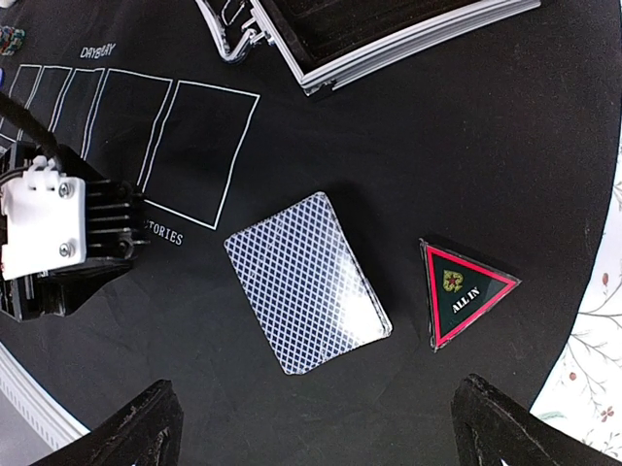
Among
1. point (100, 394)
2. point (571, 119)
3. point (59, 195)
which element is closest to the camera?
point (59, 195)

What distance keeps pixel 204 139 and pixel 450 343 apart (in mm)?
209

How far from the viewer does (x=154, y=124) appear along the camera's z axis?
0.224 metres

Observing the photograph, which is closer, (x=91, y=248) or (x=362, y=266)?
(x=91, y=248)

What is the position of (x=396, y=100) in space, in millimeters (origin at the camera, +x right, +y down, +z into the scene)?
(51, -81, 189)

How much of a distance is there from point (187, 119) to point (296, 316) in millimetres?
156

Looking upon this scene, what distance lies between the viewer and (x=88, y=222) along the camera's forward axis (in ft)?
0.385

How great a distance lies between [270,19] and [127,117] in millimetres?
142

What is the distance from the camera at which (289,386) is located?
0.205 m

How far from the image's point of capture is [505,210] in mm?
177

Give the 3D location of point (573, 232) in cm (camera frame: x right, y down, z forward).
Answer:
(16.7, 0.1, 16.7)

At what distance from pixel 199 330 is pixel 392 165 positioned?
0.169 meters

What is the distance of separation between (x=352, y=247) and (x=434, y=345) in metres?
0.077

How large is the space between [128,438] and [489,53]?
0.260 metres

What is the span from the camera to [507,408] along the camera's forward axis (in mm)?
67

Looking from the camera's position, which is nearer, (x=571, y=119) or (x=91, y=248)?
(x=91, y=248)

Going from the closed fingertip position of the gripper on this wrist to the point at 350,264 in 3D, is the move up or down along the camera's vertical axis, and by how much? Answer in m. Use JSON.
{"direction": "up", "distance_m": 0.035}

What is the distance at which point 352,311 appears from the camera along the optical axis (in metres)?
0.172

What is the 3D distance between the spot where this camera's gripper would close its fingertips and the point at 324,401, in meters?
0.123

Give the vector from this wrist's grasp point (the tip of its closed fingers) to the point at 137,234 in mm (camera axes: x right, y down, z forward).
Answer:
(-76, -51, 36)

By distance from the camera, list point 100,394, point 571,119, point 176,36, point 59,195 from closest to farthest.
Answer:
point 59,195, point 571,119, point 176,36, point 100,394

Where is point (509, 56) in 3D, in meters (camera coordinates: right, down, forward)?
(0.131, -0.116, 0.172)

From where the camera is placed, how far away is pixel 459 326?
0.574 feet

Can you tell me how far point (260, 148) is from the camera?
0.678ft

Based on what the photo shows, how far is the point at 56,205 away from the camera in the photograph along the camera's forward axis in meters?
0.111

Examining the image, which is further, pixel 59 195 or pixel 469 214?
pixel 469 214

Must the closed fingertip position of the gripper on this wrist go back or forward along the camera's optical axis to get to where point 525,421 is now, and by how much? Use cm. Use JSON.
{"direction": "back", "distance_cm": 3.4}
